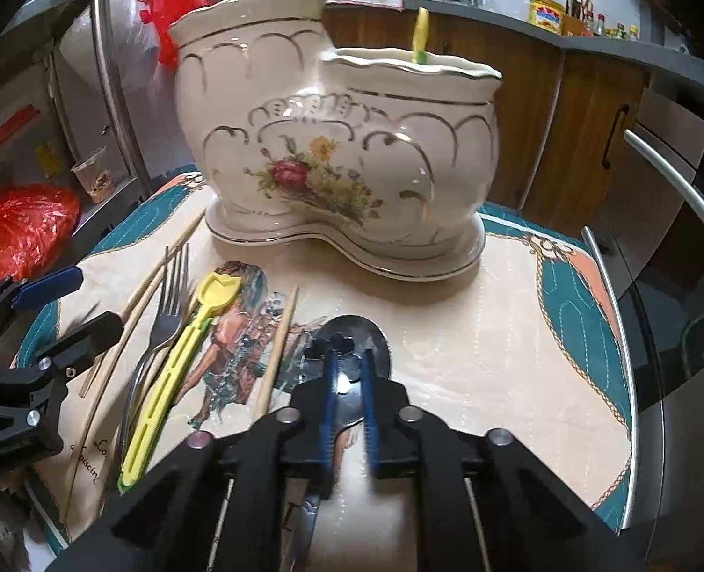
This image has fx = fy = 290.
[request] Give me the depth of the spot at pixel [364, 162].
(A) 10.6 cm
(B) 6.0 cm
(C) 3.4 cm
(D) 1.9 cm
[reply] (A) 10.6 cm
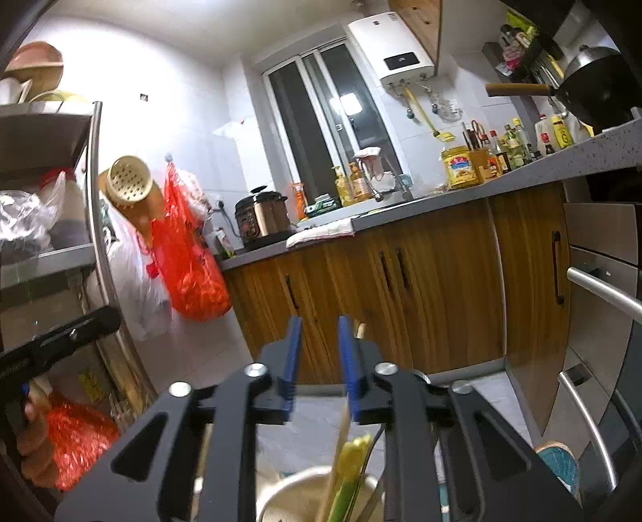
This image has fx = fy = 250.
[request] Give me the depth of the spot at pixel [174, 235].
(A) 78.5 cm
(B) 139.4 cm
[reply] (A) 78.5 cm
